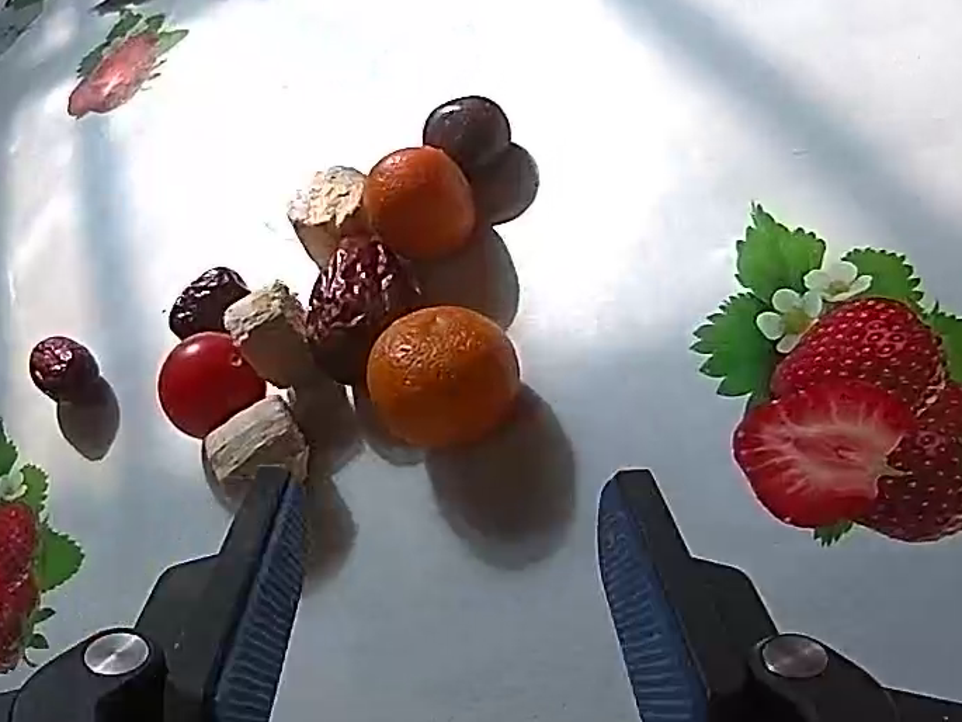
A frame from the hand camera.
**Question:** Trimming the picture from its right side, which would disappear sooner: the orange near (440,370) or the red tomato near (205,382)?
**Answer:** the orange

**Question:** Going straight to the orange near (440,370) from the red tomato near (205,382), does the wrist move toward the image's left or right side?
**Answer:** right

